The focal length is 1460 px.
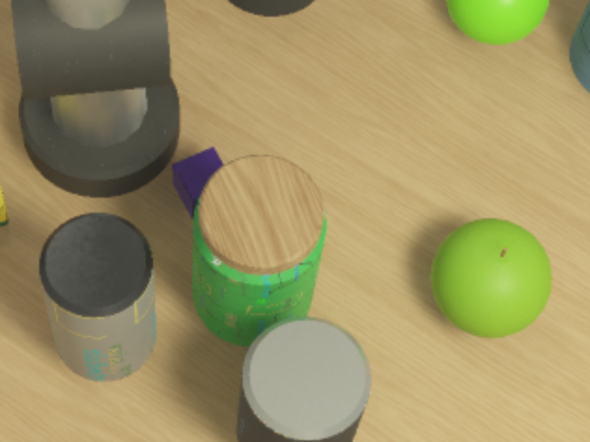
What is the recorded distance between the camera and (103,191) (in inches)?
38.47

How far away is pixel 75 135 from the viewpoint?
0.959m

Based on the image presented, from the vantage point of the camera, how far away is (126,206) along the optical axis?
3.245 feet

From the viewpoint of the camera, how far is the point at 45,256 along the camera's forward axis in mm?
838

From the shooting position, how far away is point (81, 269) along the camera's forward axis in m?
0.836

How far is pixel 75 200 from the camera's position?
98.8 centimetres
